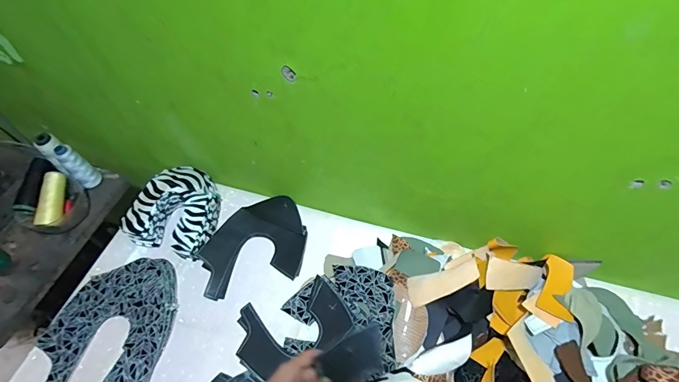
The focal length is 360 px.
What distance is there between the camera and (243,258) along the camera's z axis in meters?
0.697

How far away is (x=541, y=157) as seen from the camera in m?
0.462

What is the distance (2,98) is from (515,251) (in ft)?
3.559

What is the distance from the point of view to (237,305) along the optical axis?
64.8 centimetres

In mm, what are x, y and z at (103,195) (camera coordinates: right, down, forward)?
(-518, 9, 800)

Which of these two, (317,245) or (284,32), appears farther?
(317,245)

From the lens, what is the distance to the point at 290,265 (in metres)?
0.683

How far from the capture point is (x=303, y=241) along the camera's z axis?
705mm

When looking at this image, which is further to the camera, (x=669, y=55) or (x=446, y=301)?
(x=446, y=301)

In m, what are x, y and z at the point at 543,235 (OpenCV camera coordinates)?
(0.334, 0.073, 0.595)

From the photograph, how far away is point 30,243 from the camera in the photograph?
721 millimetres

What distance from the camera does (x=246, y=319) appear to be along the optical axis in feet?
2.065

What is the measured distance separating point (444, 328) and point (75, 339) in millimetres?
603

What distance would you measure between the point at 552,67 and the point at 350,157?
292 mm

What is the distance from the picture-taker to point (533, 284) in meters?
0.601

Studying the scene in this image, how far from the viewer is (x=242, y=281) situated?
673 millimetres

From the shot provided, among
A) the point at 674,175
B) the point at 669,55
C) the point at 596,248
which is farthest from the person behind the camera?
the point at 596,248

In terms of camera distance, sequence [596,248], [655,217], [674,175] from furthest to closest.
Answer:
[596,248] → [655,217] → [674,175]

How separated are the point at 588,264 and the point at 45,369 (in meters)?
0.895

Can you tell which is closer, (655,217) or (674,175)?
(674,175)

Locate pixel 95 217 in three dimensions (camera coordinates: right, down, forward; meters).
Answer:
(-0.521, 0.056, 0.779)

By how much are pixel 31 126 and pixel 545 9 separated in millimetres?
1049

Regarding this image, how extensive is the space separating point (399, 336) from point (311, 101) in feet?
1.278
